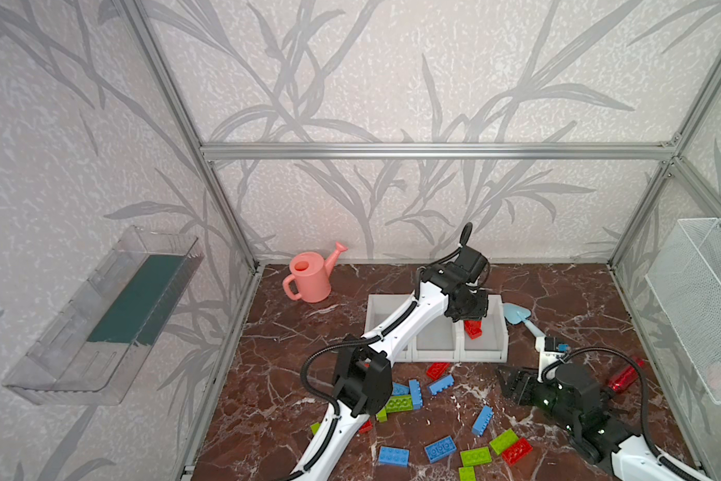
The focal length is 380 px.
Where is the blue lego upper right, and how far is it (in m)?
(448, 381), 0.936 m
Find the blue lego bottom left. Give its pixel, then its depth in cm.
(387, 455), 83.5 cm
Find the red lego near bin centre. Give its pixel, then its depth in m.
(436, 371), 0.956 m
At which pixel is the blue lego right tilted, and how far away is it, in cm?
(485, 415), 87.8 cm
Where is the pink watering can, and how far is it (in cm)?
(312, 274), 105.6 cm
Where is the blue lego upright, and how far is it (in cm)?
(414, 387), 93.7 cm
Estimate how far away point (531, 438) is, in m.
0.877
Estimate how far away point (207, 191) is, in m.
1.020
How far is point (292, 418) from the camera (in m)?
0.906
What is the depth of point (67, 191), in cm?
62.2
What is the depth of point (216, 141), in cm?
95.1
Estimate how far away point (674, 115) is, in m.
0.913
